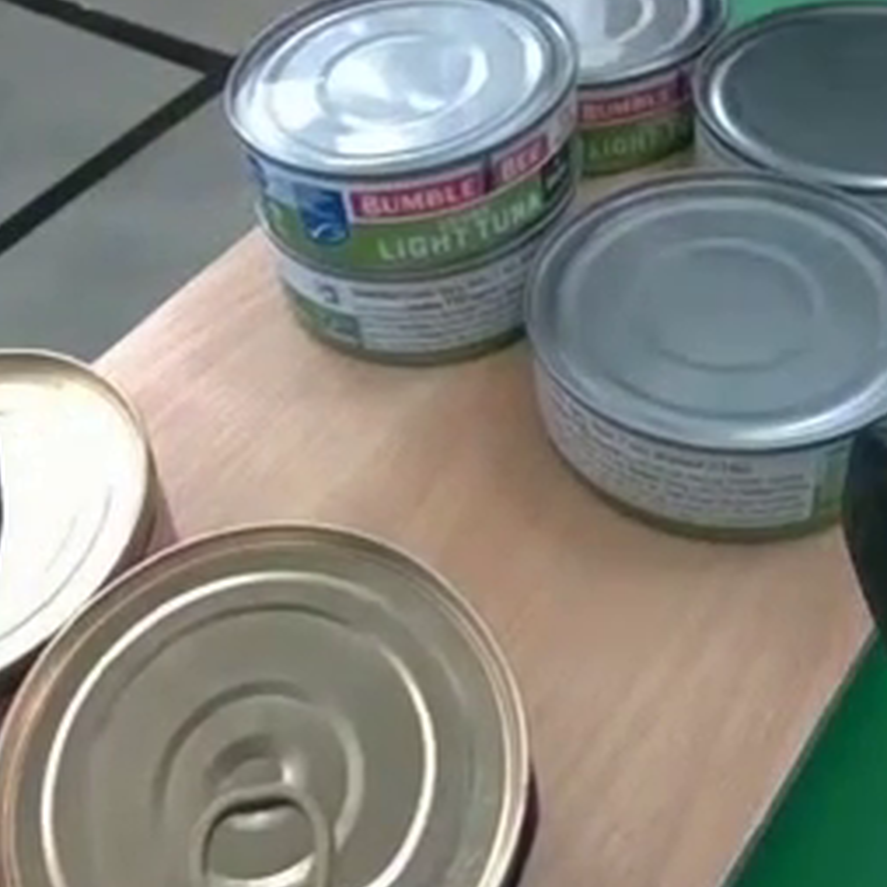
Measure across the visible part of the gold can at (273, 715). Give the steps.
Physical size ~ 8.5 cm
Edge pixels: (12, 715), (522, 715)
Size in pixels = 522 - 12 = 510 px
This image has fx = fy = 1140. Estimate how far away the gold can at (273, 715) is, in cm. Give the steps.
Distance = focal length * physical size / size in pixels = 1140 * 8.5 / 510 = 19.0 cm
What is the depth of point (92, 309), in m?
1.715
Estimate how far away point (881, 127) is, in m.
0.280
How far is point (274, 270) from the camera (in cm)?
32.9
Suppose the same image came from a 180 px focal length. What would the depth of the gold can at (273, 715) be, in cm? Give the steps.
Distance = focal length * physical size / size in pixels = 180 * 8.5 / 510 = 3.0 cm
